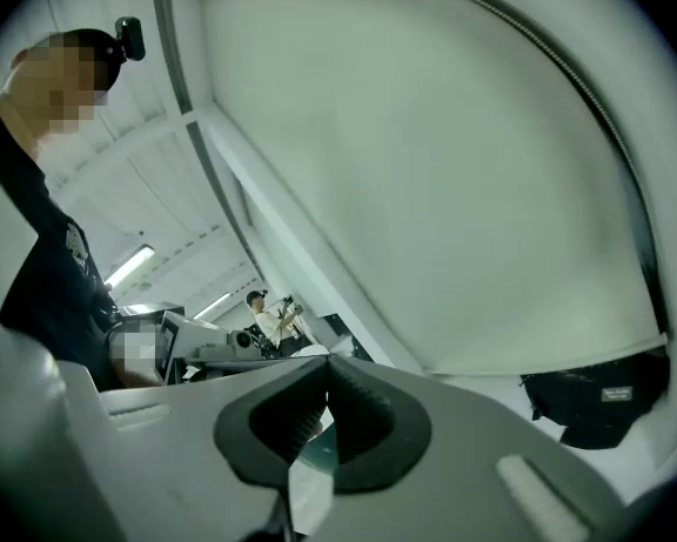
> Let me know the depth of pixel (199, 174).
Somewhere near 1287mm.
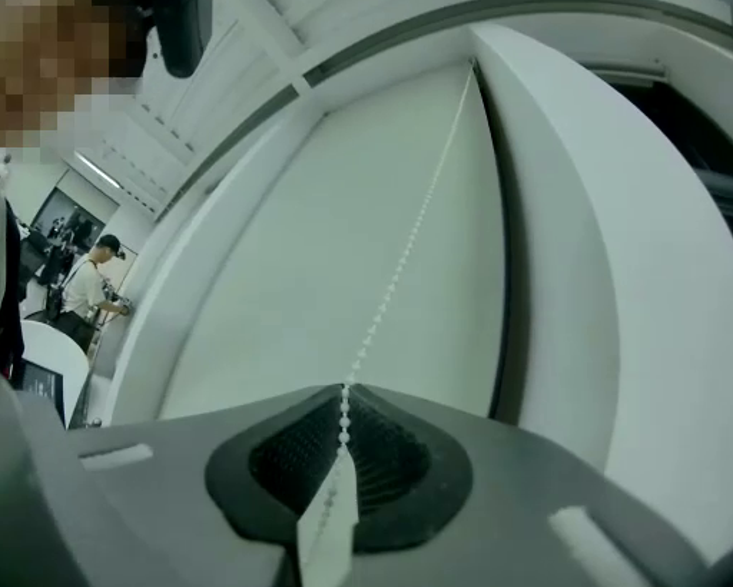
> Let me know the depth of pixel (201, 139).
Somewhere near 1479mm.
